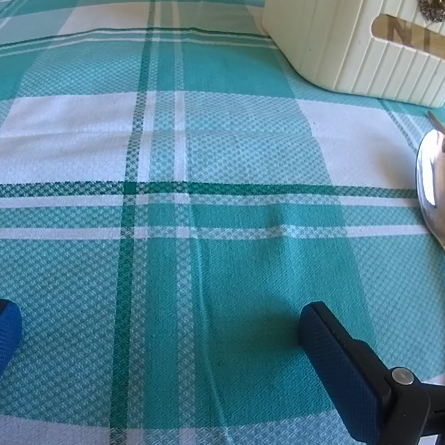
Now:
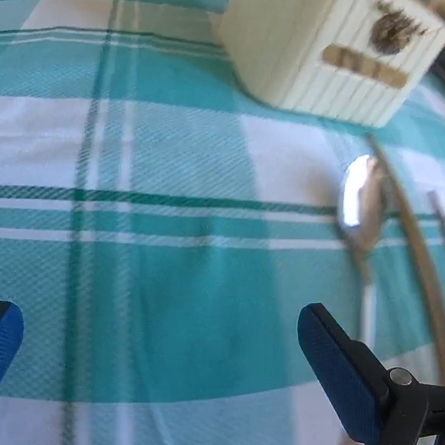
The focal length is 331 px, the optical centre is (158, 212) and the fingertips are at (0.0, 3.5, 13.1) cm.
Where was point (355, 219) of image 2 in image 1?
[433, 201]
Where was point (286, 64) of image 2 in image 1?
[337, 42]
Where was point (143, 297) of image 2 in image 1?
[209, 299]
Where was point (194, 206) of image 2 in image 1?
[260, 194]
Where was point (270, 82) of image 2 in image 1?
[324, 63]
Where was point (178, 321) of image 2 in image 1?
[251, 325]
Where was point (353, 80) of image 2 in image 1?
[407, 53]
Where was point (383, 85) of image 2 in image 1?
[436, 58]
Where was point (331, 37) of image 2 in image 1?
[378, 6]
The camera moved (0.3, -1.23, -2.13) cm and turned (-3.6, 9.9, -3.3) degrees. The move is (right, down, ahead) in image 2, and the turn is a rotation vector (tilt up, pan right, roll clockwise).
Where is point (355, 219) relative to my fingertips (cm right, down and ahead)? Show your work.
Same point in image 1: (433, 201)
Lens distortion: significant, but it mostly cancels in the depth
With the camera's turn undone = (433, 201) rotated by (3.6, -9.9, 3.3) degrees = (349, 195)
Disparity in y = 195 - 219 = -24 px
Pixels from centre = 195 - 212 = -17 px
Depth = (focal length * move down - pixels from centre * move ahead) / disparity = (331 * (-1.23) - (-17) * (-2.13)) / (-24) = (-407.13 - 36.21) / (-24) = -443.34 / (-24) = 18.5 cm
Right of the camera ≈ 12.6 cm
Down from the camera ≈ 0.5 cm
From the fingertips = (right, down, depth) - fingertips = (12.6, 0.5, 18.5) - (0.0, 3.5, 13.1) = (12.6, -3.0, 5.4) cm
Between the fingers? no
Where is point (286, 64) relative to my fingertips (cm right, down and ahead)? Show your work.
Same point in image 1: (337, 42)
Lens distortion: too large to triangulate
Depth ≈ 19.7 cm
Right of the camera ≈ 8.7 cm
Down from the camera ≈ -10.0 cm
From the fingertips = (right, down, depth) - fingertips = (8.7, -10.0, 19.7) - (0.0, 3.5, 13.1) = (8.7, -13.5, 6.6) cm
Between the fingers? no
